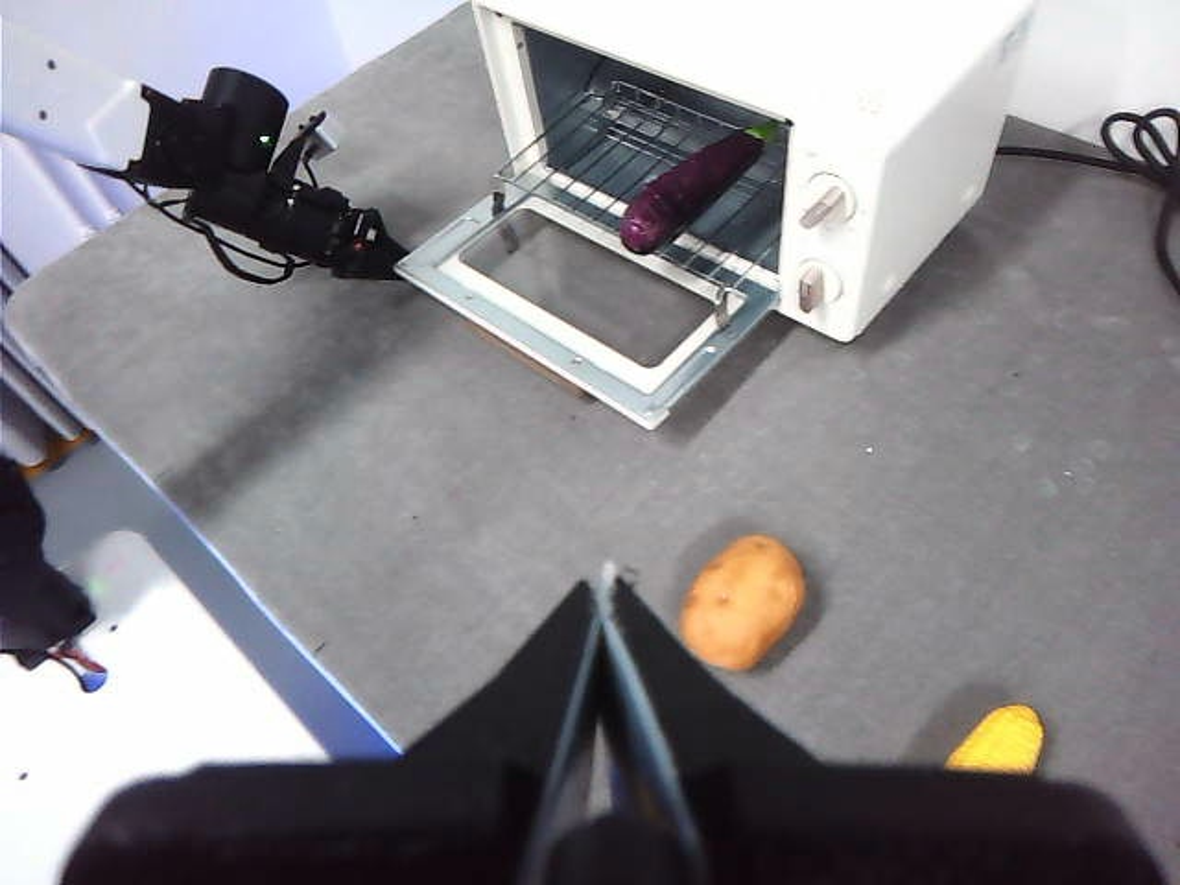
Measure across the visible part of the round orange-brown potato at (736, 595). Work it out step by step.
Actual span ≈ 6.1 cm
Opposite edges: (705, 566), (780, 637)
Span in the image = √((780 − 705)² + (637 − 566)²) = 103 px
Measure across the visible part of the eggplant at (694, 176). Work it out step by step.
Actual span ≈ 3.8 cm
Opposite edges: (682, 162), (714, 200)
Span in the image = √((714 − 682)² + (200 − 162)²) = 50 px
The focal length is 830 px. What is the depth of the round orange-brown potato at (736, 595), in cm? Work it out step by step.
Distance from the camera = focal length × actual span / span in the image = 830 × 6.1 / 103 = 49.2 cm
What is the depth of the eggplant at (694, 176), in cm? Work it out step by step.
Distance from the camera = focal length × actual span / span in the image = 830 × 3.8 / 50 = 63.1 cm
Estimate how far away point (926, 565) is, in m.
0.554
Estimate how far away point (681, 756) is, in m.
0.080
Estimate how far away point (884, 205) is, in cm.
53.4
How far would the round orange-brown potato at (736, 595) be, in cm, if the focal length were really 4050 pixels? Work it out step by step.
Distance from the camera = focal length × actual span / span in the image = 4050 × 6.1 / 103 = 239.9 cm
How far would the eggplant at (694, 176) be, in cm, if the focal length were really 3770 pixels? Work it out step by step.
Distance from the camera = focal length × actual span / span in the image = 3770 × 3.8 / 50 = 286.5 cm
